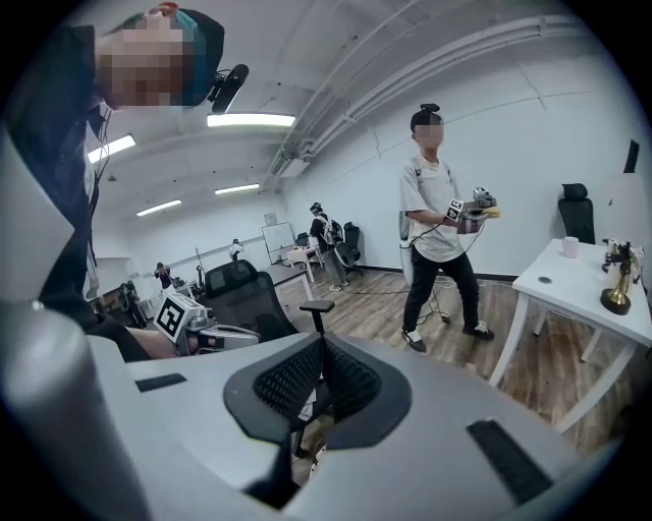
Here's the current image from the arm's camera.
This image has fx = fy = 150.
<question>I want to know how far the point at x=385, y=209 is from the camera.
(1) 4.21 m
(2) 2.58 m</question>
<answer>2</answer>
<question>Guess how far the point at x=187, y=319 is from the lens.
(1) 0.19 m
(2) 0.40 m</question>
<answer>1</answer>
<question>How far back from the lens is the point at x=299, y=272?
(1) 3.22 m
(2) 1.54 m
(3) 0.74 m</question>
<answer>2</answer>
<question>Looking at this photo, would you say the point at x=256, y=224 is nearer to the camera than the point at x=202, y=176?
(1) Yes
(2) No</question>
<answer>2</answer>
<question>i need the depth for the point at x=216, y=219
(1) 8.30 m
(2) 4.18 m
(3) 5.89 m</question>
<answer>2</answer>
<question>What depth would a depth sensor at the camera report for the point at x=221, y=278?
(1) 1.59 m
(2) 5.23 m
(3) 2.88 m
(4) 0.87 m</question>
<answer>4</answer>
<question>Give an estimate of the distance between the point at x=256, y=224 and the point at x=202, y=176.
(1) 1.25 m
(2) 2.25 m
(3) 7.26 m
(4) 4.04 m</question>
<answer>2</answer>
